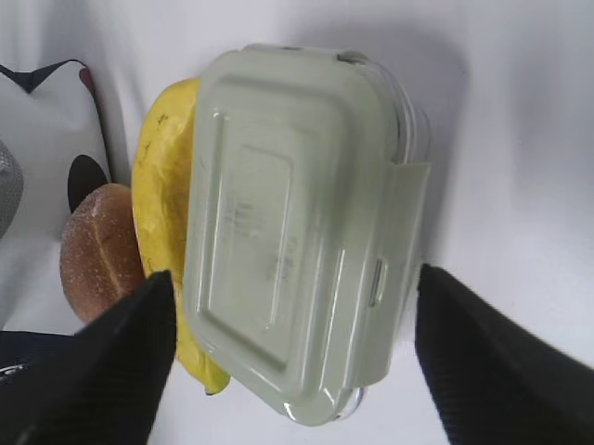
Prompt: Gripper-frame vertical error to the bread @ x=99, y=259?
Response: 8.1 cm down

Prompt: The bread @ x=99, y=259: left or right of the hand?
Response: left

